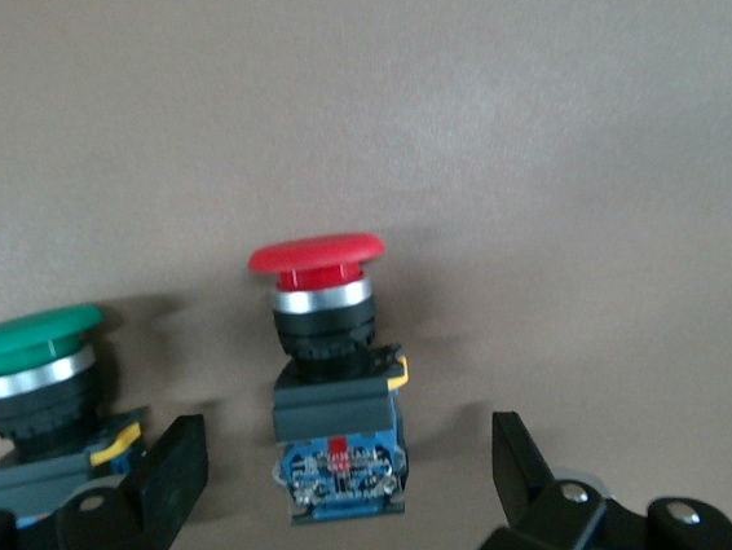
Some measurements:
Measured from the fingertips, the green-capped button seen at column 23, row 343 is 9.7 centimeters away.
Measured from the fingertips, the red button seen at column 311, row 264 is 6.2 centimeters away.
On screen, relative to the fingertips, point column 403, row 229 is higher.
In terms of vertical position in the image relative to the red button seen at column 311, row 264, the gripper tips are further down.
